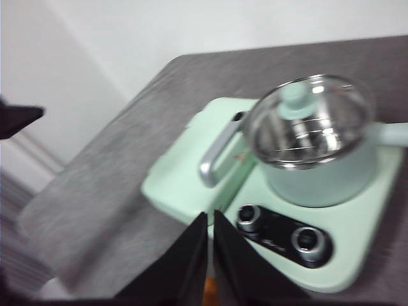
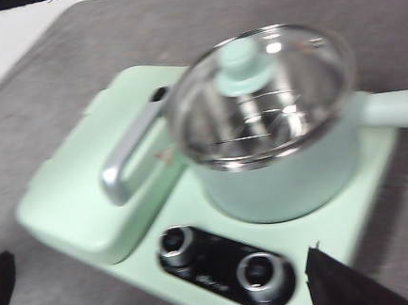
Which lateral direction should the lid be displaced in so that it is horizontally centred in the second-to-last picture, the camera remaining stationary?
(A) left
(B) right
(A) left

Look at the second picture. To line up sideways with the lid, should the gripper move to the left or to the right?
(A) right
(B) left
(A) right

